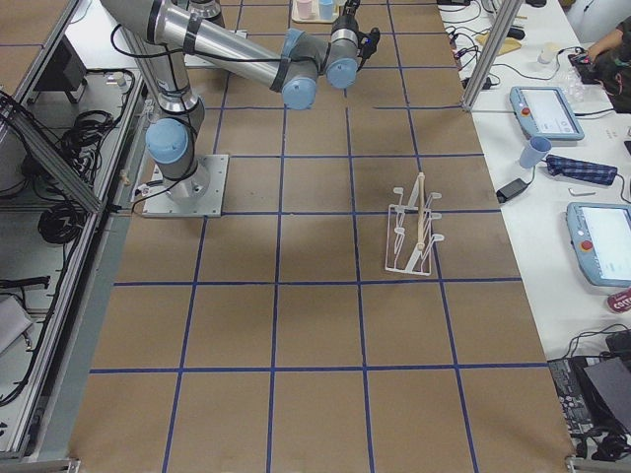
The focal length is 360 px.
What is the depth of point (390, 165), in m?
1.274
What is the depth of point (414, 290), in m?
1.049
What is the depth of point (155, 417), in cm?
89.2
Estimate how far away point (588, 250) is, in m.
1.149
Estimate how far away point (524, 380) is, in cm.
92.7
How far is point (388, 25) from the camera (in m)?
1.693
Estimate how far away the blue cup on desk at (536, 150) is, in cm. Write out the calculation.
Edge pixels: (528, 165), (543, 135)
True span: about 12.4 cm
Apparent span = sqrt((543 - 528)^2 + (165 - 135)^2) = 34 px
Distance from the camera = focal length * true span / apparent span = 360 * 12.4 / 34 = 131.3 cm
